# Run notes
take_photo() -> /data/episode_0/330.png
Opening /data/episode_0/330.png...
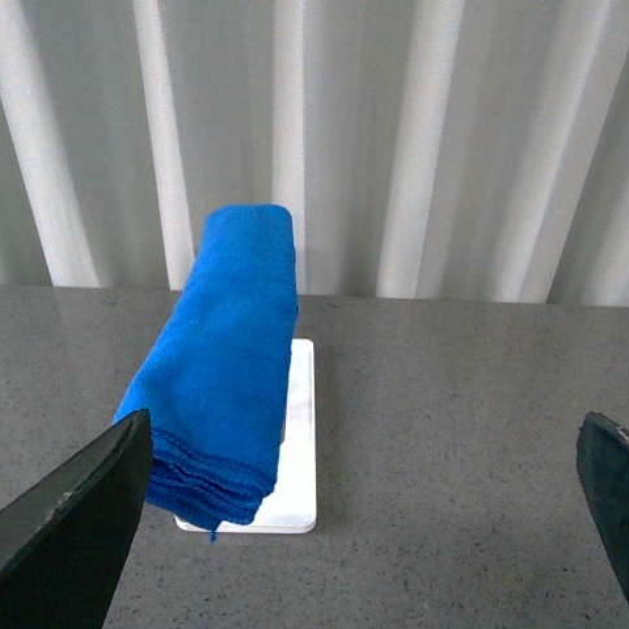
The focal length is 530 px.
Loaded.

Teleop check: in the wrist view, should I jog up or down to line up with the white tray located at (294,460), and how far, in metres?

down: 0.262 m

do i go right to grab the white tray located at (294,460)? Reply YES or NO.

NO

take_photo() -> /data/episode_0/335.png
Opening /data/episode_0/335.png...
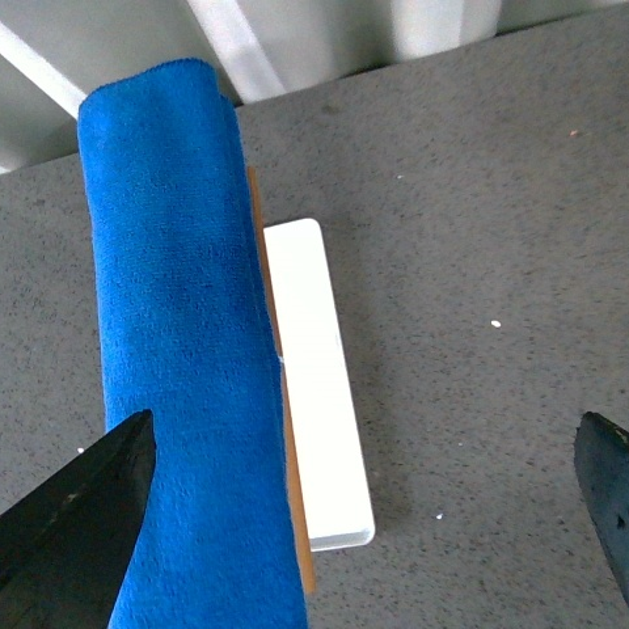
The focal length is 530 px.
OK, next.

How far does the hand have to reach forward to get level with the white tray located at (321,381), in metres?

0.238 m

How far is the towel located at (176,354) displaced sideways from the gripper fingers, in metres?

left: 0.072 m

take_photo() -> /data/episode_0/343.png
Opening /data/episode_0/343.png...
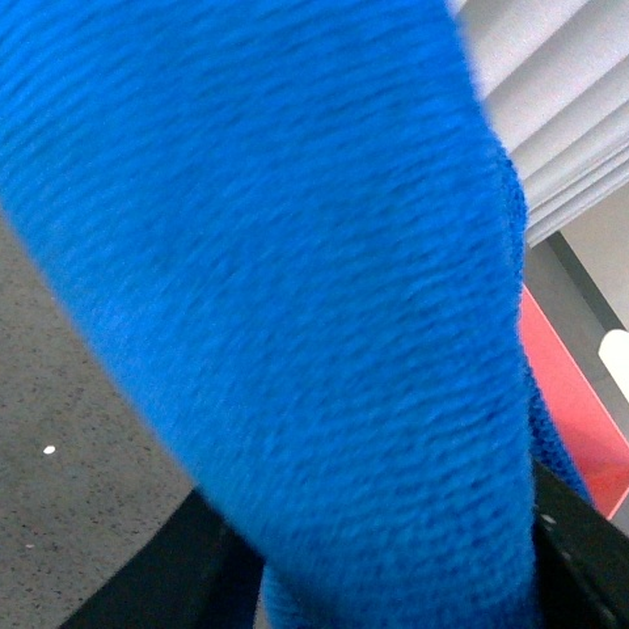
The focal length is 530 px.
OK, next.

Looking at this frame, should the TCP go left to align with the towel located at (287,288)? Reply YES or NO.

YES

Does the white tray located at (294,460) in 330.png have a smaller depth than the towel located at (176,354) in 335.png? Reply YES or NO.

NO

